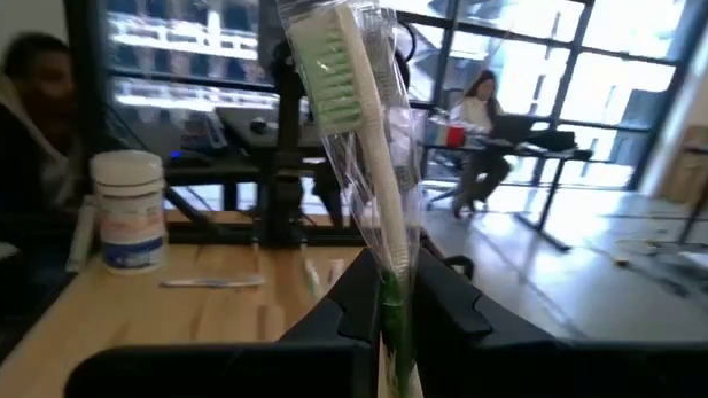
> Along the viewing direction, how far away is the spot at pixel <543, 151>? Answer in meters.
Around 2.693 m
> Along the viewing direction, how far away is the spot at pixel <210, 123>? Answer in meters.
Around 1.451 m
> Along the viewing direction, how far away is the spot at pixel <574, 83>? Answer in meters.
Around 4.099 m
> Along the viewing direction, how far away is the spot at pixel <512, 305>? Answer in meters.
Around 2.276 m
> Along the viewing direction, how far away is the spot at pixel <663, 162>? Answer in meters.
Around 4.358 m
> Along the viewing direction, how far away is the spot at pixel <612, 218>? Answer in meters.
Around 3.928 m
